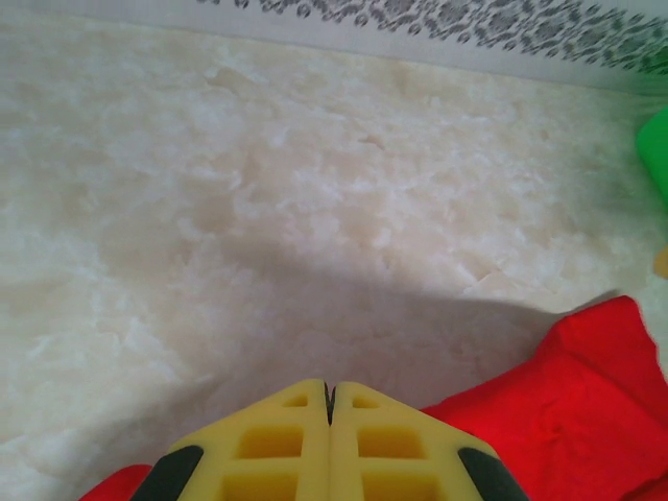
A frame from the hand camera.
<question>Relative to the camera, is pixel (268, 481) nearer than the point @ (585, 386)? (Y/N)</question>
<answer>Y</answer>
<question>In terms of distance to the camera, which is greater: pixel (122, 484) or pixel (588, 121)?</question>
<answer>Comparing how far pixel (122, 484) and pixel (588, 121) are from the camera, the farther is pixel (588, 121).</answer>
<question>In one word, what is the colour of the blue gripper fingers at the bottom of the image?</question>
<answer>Yellow.</answer>
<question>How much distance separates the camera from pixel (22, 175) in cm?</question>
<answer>The estimated depth of pixel (22, 175) from the camera is 32.5 cm.</answer>
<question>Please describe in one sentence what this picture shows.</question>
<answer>The picture shows yellow gripper fingers above a mottled cream surface with red fabric, part of a green object at the right edge, and a white strip with a dark decorative pattern along the top.</answer>
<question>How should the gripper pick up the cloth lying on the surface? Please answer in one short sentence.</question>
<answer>It should pinch a raised fold of the cloth and lift it gently.</answer>
